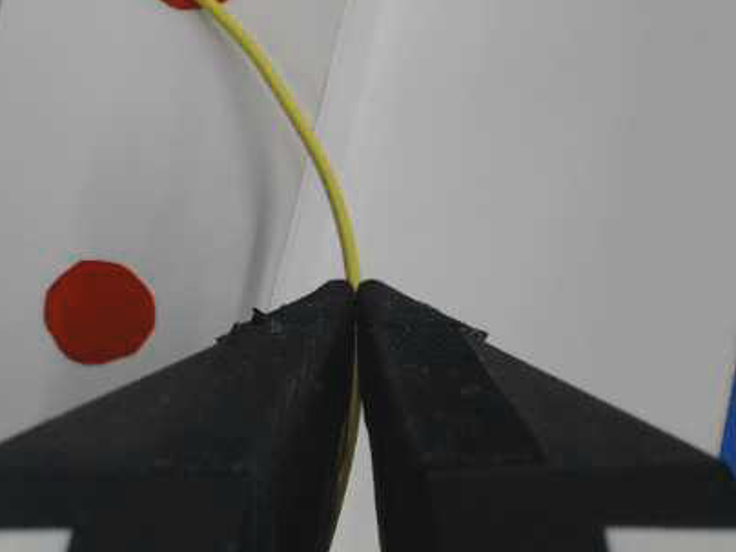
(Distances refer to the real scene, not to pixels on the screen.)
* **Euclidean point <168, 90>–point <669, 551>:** 13 centimeters.
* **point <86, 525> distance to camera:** 7 centimeters.
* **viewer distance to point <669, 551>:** 7 centimeters.
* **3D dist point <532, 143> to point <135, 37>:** 7 centimeters.
